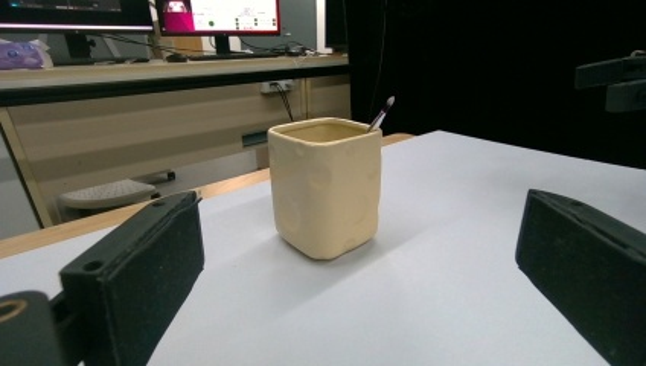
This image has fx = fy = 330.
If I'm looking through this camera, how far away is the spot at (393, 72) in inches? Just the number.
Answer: 55.5
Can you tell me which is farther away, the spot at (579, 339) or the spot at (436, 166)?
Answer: spot at (436, 166)
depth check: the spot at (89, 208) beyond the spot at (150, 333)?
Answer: yes
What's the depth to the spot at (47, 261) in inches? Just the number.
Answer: 11.8
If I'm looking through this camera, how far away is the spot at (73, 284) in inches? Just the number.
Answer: 2.2
